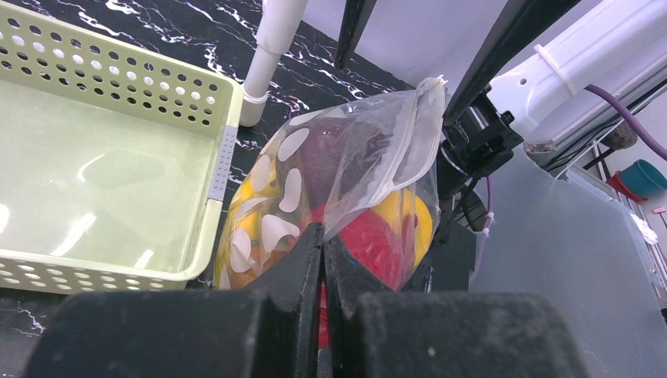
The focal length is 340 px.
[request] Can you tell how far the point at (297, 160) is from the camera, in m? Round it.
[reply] Depth: 0.21 metres.
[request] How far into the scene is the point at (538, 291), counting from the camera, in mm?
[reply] The depth is 467 millimetres.
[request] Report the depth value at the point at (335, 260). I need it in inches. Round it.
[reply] That's 4 inches.
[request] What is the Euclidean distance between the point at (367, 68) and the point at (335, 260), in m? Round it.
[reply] Straight line: 0.59 metres.
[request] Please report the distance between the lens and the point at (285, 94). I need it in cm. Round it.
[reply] 49 centimetres.
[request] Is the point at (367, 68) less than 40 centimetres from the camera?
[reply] Nope.
